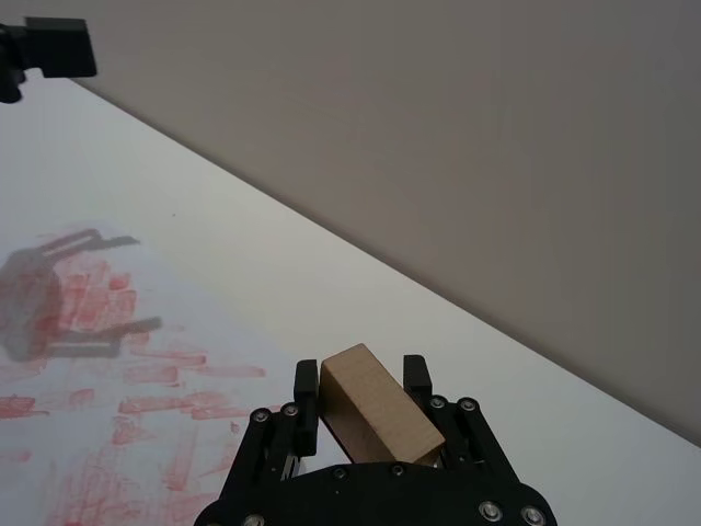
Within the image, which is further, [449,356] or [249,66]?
[249,66]

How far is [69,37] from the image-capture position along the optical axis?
16.8 centimetres

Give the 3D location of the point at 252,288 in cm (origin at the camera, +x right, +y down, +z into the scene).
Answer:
(-7.6, 1.9, 32.5)

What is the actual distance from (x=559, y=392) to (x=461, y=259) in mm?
129

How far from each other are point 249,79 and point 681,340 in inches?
16.02

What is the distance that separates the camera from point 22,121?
397 millimetres

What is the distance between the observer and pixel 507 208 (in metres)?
0.326

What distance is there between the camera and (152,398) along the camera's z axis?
247mm

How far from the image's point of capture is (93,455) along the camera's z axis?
21.8cm

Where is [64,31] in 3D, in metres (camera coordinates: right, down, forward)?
(-0.113, -0.091, 0.166)

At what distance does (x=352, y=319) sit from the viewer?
1.080ft

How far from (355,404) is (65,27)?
181 mm

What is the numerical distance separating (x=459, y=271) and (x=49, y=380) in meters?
0.300

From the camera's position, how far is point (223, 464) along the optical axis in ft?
0.759

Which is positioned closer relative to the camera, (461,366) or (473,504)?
(473,504)

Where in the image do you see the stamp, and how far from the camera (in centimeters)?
(377, 402), 14.3 centimeters

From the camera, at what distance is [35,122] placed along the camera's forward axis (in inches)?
15.77
